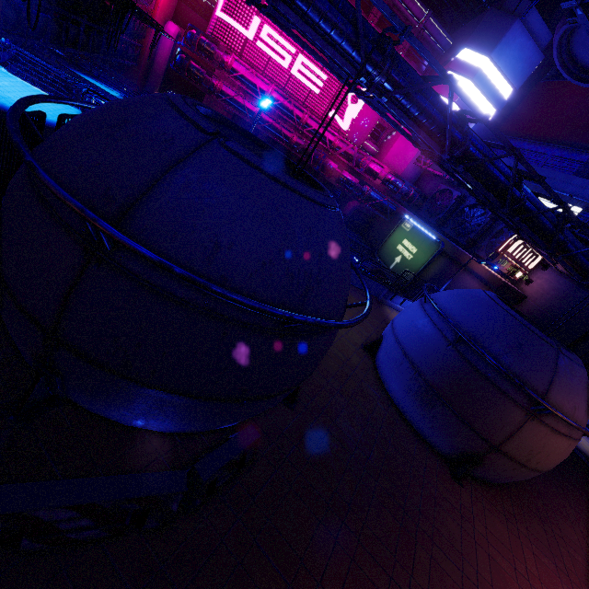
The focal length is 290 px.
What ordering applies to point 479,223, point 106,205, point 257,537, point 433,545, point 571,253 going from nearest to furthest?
point 106,205, point 257,537, point 433,545, point 571,253, point 479,223

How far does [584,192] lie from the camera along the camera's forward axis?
2281 cm

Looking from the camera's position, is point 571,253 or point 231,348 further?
point 571,253

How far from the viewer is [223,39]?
32125mm

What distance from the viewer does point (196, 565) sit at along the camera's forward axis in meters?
4.56

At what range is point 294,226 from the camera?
15.9 feet

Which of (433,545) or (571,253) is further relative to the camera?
(571,253)

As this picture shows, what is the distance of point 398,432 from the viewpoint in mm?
10102

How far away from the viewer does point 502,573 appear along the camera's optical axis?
7.81 meters

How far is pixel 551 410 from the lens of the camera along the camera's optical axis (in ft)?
28.0

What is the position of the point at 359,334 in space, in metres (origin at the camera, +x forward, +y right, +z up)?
(14.54, 3.20, -1.98)

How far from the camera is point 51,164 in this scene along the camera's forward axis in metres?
4.32

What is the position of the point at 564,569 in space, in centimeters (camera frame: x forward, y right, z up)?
(938, 860, -875)

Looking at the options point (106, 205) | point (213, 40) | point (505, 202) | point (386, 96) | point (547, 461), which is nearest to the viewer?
point (106, 205)

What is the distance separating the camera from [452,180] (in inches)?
1276

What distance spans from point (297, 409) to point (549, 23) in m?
55.4

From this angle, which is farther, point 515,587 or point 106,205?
point 515,587

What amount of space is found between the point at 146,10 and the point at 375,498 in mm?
52497

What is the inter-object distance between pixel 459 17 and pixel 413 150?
2127cm

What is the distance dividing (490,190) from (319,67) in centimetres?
2916

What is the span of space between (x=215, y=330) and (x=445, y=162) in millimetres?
13855

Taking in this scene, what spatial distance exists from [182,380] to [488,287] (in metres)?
25.1

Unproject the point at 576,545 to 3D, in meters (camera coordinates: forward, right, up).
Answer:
(10.80, 10.35, -9.20)
